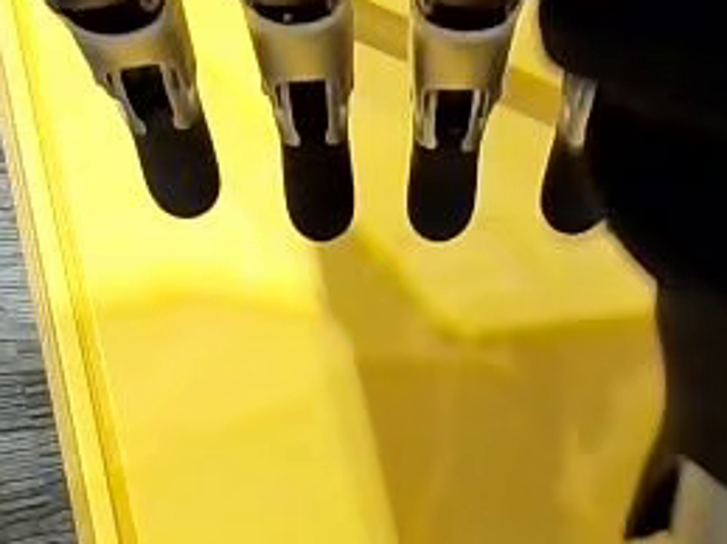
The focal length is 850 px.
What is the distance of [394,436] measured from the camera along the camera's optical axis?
0.345 m

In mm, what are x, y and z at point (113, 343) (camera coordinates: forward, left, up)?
(310, 88, -26)

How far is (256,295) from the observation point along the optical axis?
341mm

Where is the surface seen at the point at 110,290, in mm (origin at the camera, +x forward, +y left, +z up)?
(317, 90, -8)

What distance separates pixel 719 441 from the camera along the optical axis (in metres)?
0.060

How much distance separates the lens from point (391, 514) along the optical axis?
1.095ft

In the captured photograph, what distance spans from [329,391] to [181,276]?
0.072 m

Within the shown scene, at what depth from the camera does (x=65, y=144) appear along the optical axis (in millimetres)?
328

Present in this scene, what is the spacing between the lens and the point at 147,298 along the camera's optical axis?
0.322 m

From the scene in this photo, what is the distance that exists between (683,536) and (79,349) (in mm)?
265

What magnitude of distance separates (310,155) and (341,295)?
0.708ft

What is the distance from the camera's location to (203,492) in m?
0.307

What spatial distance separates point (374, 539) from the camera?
32.8 cm

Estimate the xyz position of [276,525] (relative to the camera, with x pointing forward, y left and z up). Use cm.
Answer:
(31.5, 3.3, -9.7)

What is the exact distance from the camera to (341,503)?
1.077 ft
